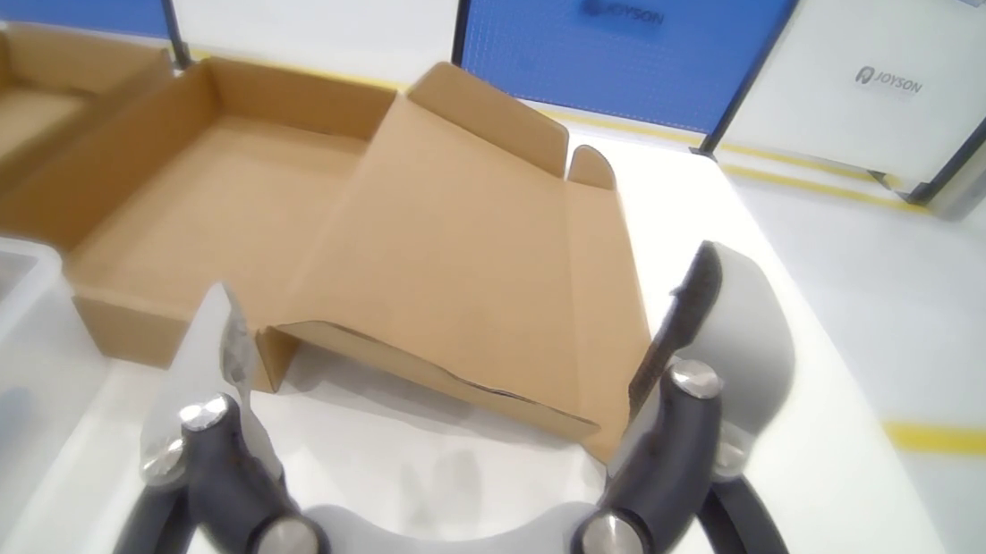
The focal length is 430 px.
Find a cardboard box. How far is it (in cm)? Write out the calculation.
Position in the image: (419, 233)
Edges: (50, 161), (637, 285)
Size in pixels = sqrt((637 - 50)**2 + (285 - 161)**2) = 600 px
Real size ~ 48.7 cm
Depth = focal length * real size / size in pixels = 430 * 48.7 / 600 = 34.9 cm
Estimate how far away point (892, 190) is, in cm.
273.1
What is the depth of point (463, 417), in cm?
28.3
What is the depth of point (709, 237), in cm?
47.4
